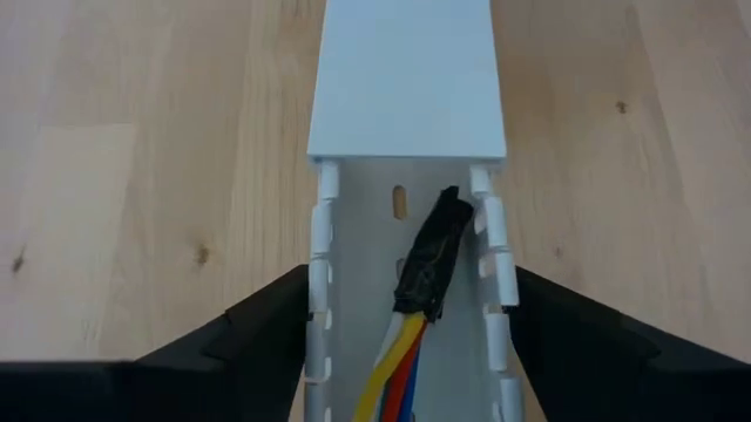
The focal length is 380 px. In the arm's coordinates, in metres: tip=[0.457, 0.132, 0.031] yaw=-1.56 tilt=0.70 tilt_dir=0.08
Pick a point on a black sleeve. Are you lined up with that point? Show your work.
Black sleeve: at (433, 253)
Spot straight below the gripper: (413, 280)
Error right in the picture ≈ 0.006 m
Error up in the picture ≈ 0.007 m
Picture right, in the arm's axes = (cos(yaw), sin(yaw)) = (cos(-1.56), sin(-1.56)) = (0.011, -1.000)
Picture up, in the arm's axes = (-sin(yaw), cos(yaw)) = (1.000, 0.011)
Move = error right × picture right + error up × picture up = 0.006 × (0.011, -1.000) + 0.007 × (1.000, 0.011) = (0.007, -0.006) m
Goal = tip + move = (0.457, 0.132) + (0.007, -0.006) = (0.464, 0.126) m
Distance to move = √(0.007² + (-0.006)²) = 0.009 m
Lined up (within 0.02 m)? 0.009 < 0.02, so yes
